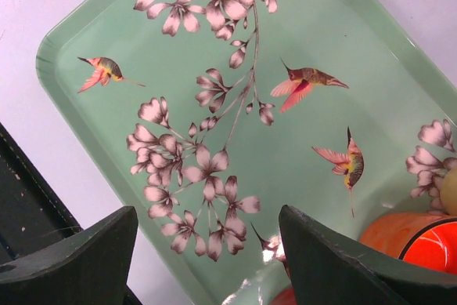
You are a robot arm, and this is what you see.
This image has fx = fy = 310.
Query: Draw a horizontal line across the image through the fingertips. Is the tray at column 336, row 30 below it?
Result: no
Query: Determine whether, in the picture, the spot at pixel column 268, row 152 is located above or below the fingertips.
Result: above
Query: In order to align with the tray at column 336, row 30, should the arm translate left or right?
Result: right
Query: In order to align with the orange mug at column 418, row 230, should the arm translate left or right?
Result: right
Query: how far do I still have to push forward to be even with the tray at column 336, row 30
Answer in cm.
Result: 21.6 centimetres
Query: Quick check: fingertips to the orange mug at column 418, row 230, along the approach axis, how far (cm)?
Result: 1.9 centimetres
